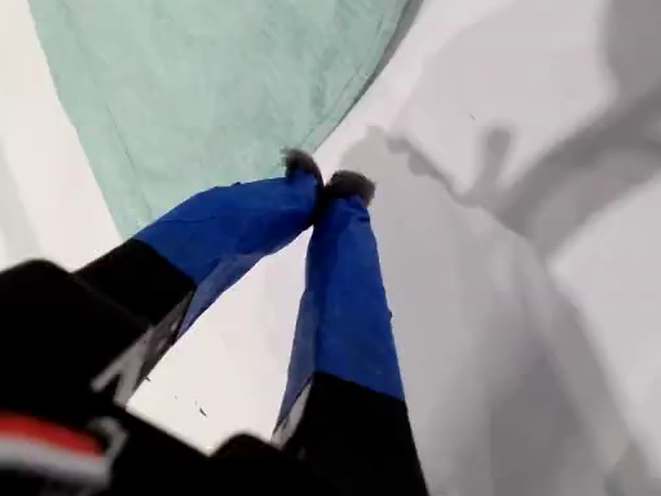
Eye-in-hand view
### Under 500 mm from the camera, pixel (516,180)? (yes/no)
Yes

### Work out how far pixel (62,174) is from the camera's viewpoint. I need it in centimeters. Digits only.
38.5

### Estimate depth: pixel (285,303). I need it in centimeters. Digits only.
26.2

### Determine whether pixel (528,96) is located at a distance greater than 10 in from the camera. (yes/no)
No

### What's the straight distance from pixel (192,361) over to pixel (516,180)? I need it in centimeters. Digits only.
18.8

